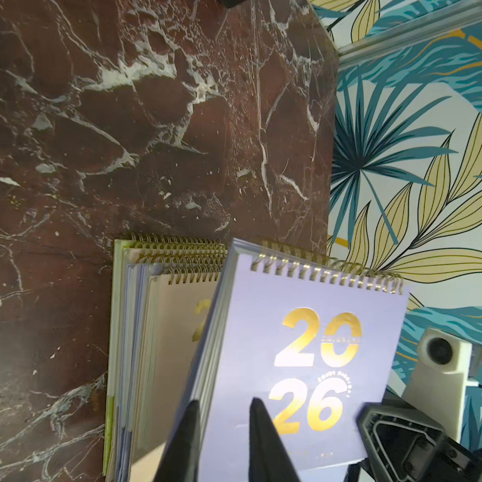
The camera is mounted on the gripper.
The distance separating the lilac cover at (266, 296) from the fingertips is 7.9 centimetres.
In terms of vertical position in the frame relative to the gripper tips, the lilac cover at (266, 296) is further up.
